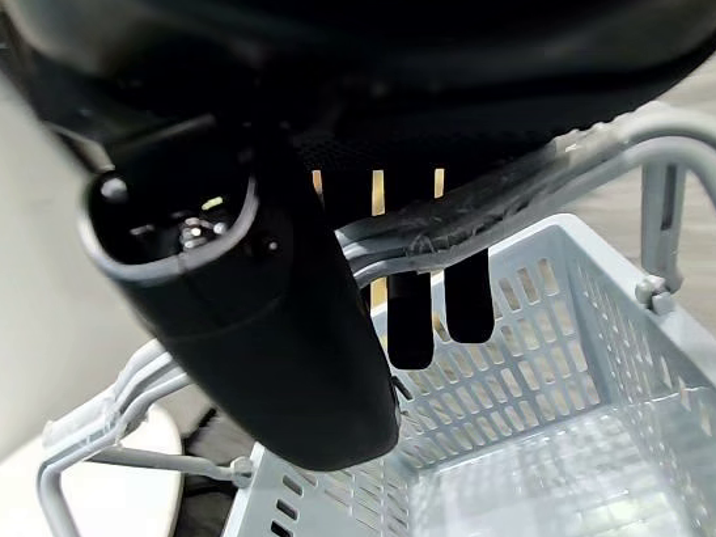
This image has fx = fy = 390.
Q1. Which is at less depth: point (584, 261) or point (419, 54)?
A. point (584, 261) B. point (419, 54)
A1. B

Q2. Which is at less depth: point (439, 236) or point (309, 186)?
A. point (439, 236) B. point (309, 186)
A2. B

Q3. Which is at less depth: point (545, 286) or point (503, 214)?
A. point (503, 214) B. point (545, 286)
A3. A

